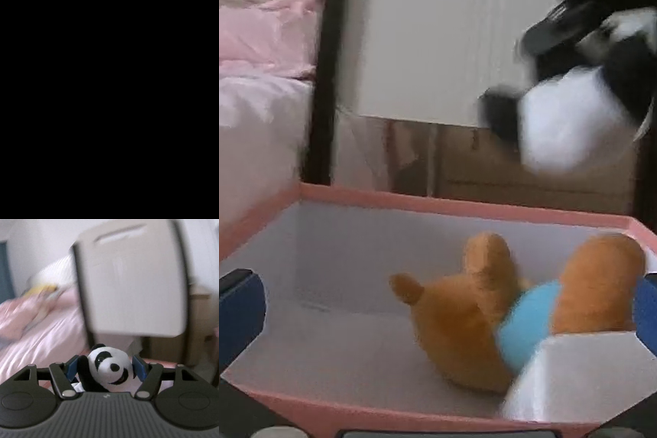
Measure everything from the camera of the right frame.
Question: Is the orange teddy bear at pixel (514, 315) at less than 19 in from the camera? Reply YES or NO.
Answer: YES.

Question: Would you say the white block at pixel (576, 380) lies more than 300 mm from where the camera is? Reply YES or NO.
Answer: NO.

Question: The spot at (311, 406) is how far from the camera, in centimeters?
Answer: Depth: 18 cm.

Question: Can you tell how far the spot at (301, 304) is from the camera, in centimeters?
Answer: Its depth is about 50 cm.

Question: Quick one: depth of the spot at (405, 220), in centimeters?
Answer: About 50 cm.

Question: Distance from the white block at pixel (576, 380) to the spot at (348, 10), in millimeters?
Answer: It comes to 408 mm.

